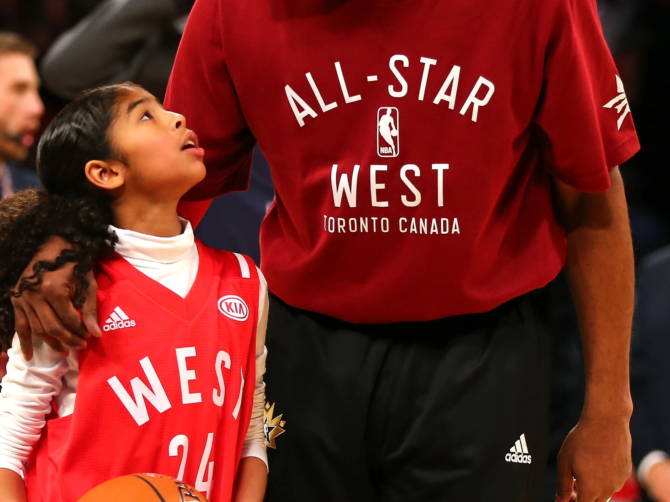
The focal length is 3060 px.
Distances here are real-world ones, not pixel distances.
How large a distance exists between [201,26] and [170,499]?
0.88 metres

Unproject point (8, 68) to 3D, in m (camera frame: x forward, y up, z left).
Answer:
(10.47, 0.63, 1.12)

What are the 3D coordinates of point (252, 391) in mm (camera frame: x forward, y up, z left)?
(5350, -246, 145)

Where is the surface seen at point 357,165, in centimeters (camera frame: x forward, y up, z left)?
(491, 14, -4)

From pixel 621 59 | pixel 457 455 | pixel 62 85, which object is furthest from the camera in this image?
pixel 621 59

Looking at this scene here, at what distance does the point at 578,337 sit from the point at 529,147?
4523 mm

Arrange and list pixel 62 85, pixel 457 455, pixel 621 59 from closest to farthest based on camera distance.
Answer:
pixel 457 455 → pixel 62 85 → pixel 621 59

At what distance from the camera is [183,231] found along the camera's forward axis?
5.61 metres

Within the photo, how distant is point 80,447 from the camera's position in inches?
205

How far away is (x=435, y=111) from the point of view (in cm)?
488

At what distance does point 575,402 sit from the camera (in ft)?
30.9

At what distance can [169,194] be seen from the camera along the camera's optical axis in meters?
5.41

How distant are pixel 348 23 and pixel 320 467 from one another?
739 millimetres

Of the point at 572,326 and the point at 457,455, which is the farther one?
the point at 572,326

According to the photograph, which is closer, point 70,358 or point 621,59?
point 70,358

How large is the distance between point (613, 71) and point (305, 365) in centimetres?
71

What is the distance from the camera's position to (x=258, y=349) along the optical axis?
540 cm

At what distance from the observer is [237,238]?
29.3 feet

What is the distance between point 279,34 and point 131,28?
4408mm

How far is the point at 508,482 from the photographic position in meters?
5.01

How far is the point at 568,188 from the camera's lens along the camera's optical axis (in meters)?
5.25

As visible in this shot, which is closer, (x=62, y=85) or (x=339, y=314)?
(x=339, y=314)

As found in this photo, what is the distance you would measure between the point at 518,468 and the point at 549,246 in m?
0.39
